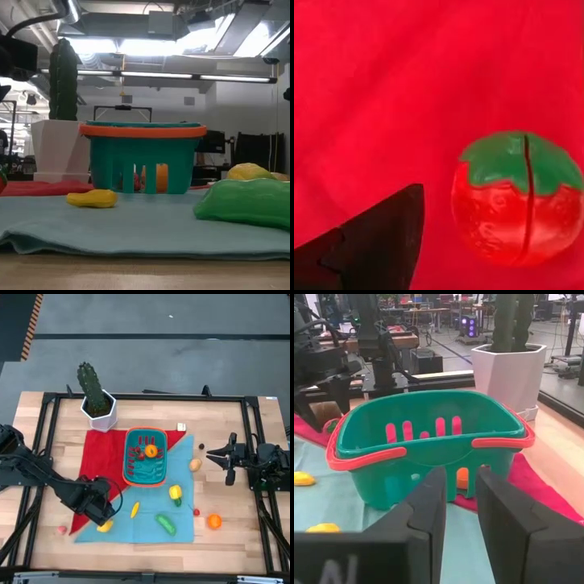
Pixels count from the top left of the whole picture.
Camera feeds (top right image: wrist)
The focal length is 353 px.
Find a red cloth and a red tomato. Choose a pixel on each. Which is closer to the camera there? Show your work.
Red cloth: pixel (323, 79), depth ≈ 14.1 cm
Red tomato: pixel (520, 213), depth ≈ 10.2 cm
Comparison: 10.2 < 14.1
Closer: red tomato
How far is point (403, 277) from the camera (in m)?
0.09
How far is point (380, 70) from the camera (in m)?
0.14
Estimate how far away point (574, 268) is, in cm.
13.3
